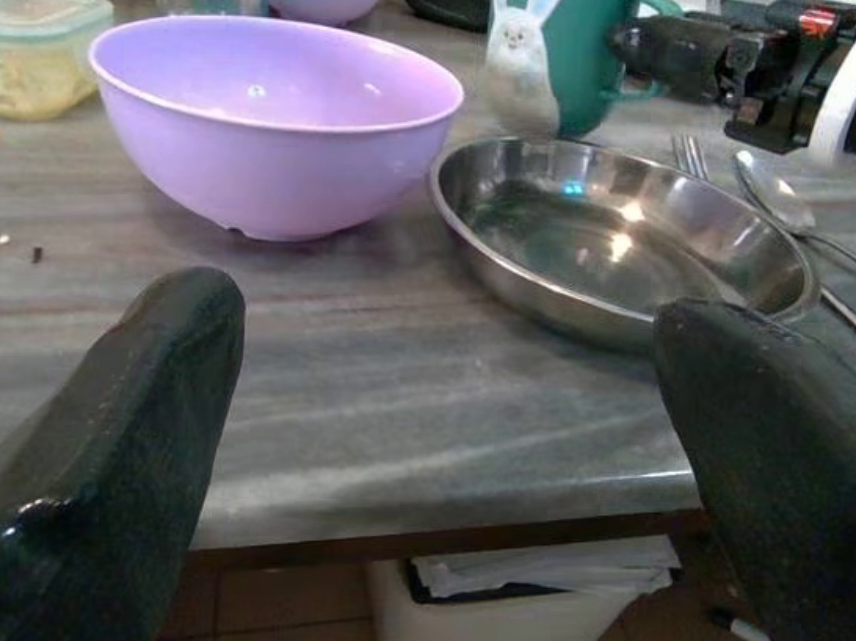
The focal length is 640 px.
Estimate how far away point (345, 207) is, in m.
0.233
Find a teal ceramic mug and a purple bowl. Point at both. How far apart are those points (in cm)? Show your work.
Teal ceramic mug: at (554, 76), depth: about 32.9 cm
Purple bowl: at (286, 130), depth: about 19.6 cm
Gap across the image: about 12.7 cm
Depth gap = 32.9 - 19.6 = 13.3 cm
Distance = sqrt(gap across the image^2 + depth gap^2) = sqrt(12.7^2 + 13.3^2) = 18.4 cm
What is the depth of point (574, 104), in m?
0.338
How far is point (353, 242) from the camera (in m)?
0.268
